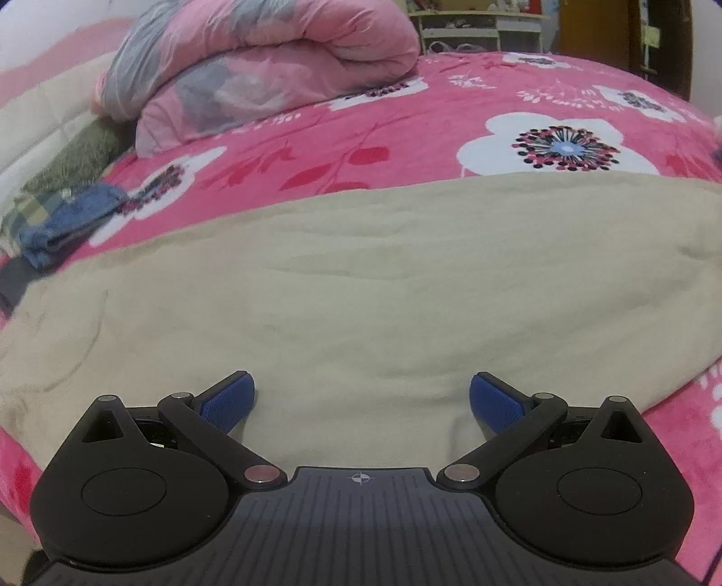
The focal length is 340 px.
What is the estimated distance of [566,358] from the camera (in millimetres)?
138

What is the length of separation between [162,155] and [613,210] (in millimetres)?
792

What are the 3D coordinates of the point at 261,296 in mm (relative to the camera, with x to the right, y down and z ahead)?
(-64, 0, 206)

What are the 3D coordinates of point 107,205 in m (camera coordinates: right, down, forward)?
(-0.426, -0.151, 0.430)

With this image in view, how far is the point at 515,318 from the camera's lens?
16.1 cm

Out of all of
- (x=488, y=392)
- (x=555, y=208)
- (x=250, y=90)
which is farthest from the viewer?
(x=250, y=90)

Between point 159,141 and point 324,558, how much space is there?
0.844 metres

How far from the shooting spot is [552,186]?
0.798 feet

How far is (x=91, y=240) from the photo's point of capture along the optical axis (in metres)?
0.394

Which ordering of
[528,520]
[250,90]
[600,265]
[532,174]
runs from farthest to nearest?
[250,90], [532,174], [600,265], [528,520]

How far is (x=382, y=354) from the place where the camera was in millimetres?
161

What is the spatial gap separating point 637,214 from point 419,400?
234mm

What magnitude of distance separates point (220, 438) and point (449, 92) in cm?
61.4

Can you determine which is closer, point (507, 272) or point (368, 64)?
point (507, 272)

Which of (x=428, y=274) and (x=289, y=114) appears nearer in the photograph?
(x=428, y=274)

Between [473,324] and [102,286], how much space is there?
1.036 ft

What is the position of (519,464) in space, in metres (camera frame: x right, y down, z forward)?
(0.034, 0.036, 0.061)

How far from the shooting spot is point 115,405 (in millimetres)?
75

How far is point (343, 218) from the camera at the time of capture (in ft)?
0.829

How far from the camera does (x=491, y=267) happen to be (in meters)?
0.191

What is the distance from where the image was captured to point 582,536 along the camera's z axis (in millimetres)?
37

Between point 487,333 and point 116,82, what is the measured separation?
3.056ft

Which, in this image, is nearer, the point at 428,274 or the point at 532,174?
the point at 428,274
